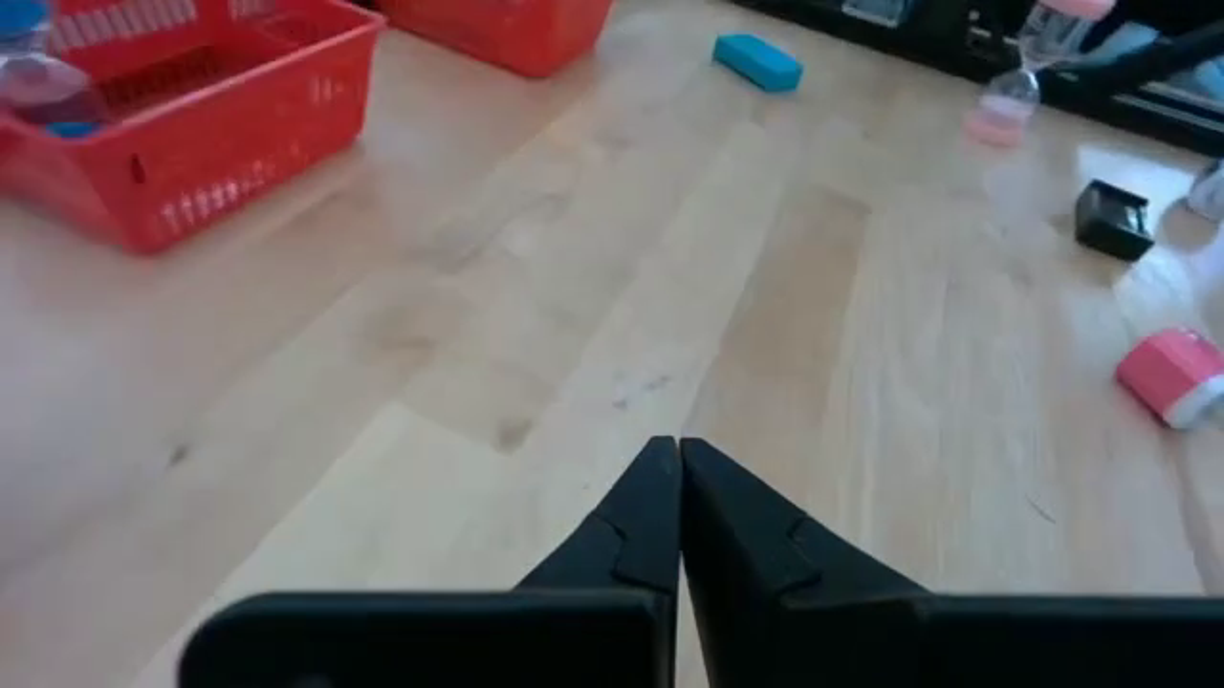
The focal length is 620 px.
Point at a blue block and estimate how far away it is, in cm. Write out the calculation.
Pixel: (746, 54)
Edges: (719, 37), (797, 85)
Size in pixels = √((797 - 719)² + (85 - 37)²) = 92 px
Physical size ≈ 6.9 cm
Depth = focal length · physical size / size in pixels = 620 · 6.9 / 92 = 46.5 cm
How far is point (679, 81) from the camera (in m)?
0.432
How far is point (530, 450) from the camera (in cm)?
20.6
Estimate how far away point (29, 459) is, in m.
0.174
